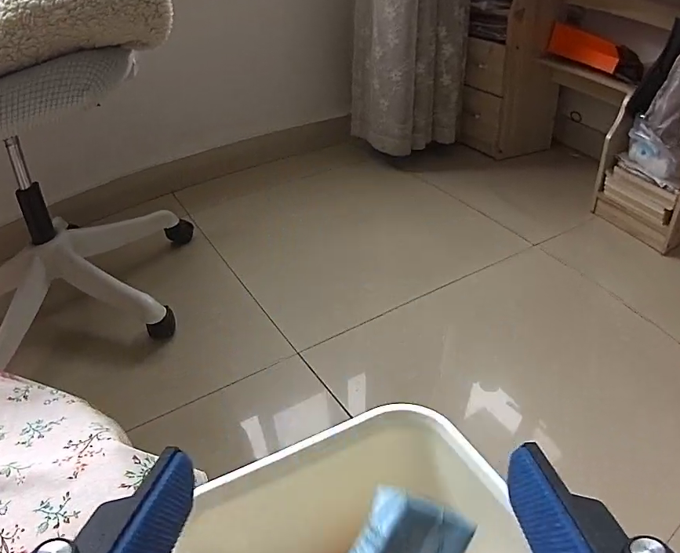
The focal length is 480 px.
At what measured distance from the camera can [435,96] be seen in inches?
50.60

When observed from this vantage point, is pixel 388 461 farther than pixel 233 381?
No

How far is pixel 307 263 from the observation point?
980 millimetres

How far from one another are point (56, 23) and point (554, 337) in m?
0.879

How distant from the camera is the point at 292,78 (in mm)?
1328

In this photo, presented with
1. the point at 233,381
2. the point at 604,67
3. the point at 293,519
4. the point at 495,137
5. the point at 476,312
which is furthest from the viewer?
the point at 495,137

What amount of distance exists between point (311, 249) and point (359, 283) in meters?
0.152

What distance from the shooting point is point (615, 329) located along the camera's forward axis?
79.0cm

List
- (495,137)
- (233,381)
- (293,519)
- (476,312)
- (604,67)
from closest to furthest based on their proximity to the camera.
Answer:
(293,519) → (233,381) → (476,312) → (604,67) → (495,137)

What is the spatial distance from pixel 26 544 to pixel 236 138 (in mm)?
1228

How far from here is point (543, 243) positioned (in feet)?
3.366

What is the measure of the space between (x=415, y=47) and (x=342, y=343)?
0.811 metres

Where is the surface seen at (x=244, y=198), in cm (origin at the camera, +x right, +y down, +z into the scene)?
(-24.6, -20.5, 122.8)

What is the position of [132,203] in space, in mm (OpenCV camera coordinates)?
(-567, -210, 1235)

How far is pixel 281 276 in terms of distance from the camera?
944mm

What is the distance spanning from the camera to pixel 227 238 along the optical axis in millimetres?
1070

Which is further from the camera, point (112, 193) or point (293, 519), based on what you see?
point (112, 193)

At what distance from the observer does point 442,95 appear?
129.1 centimetres

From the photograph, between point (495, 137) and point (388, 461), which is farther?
point (495, 137)

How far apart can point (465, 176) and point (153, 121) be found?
2.821ft

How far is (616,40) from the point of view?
116.3 cm

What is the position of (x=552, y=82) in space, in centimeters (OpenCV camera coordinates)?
(66.8, -63.6, 135.8)

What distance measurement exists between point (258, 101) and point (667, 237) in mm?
1135
